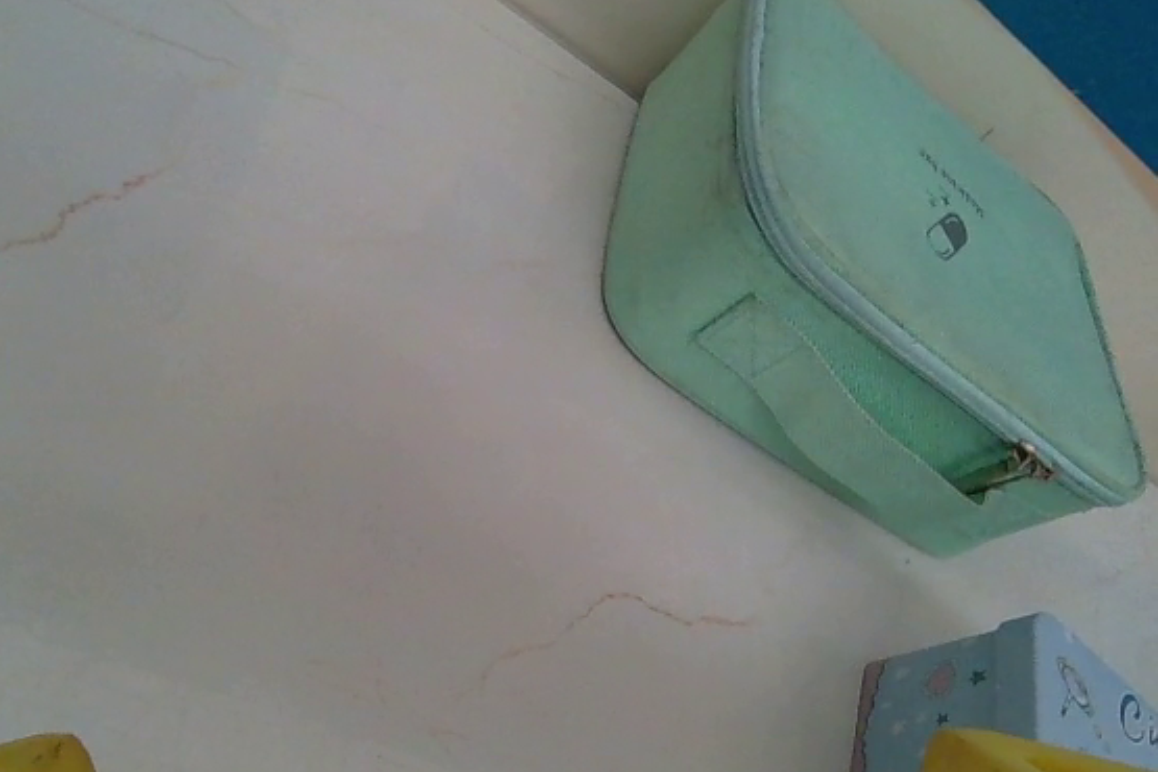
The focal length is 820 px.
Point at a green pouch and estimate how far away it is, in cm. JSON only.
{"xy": [835, 272], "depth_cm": 29.6}
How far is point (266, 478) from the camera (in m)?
0.24
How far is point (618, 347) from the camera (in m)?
0.35
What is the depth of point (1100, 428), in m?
0.37
